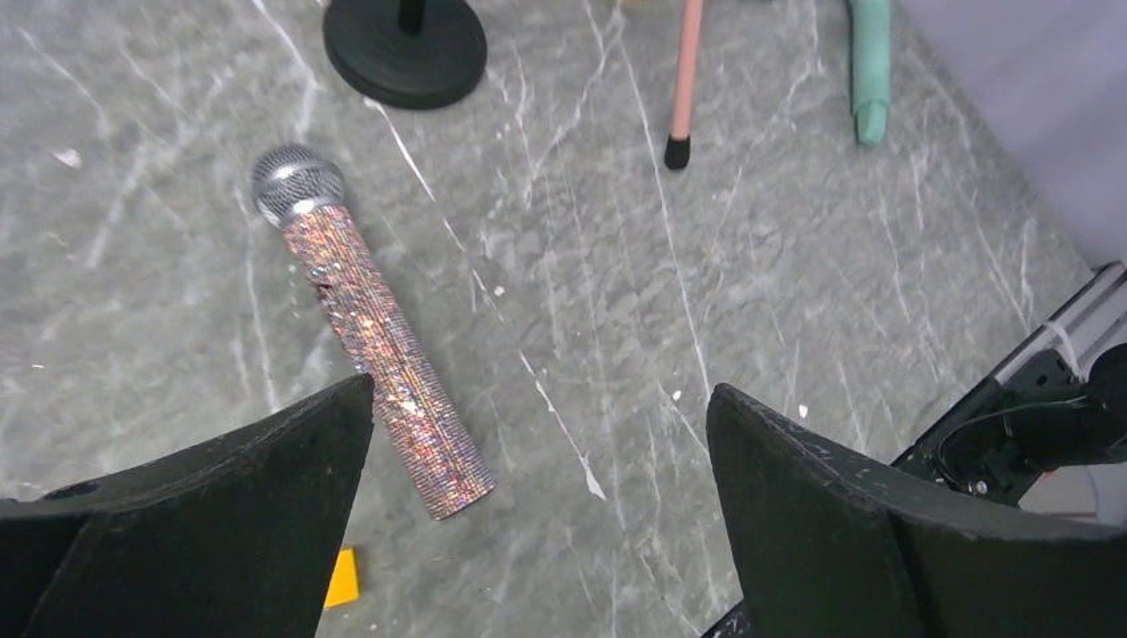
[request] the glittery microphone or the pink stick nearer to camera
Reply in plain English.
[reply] The glittery microphone, it seems.
